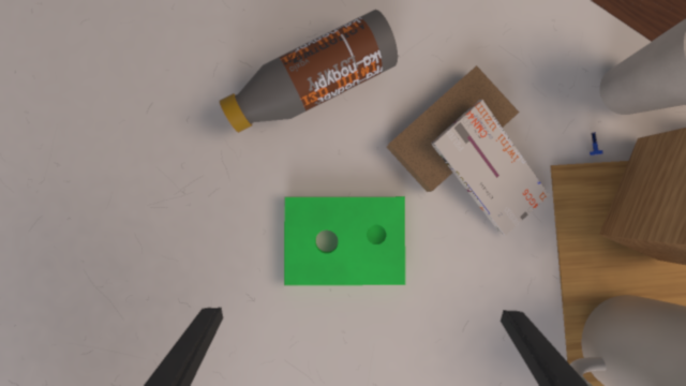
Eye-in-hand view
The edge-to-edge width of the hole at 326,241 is 2.1 cm.
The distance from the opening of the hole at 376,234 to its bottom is 0.5 cm.
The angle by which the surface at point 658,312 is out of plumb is 4°.
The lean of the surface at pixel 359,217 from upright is 90°.
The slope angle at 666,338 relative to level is 88°.
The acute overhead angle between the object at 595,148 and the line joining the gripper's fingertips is 83°.
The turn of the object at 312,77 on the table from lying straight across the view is 27°.
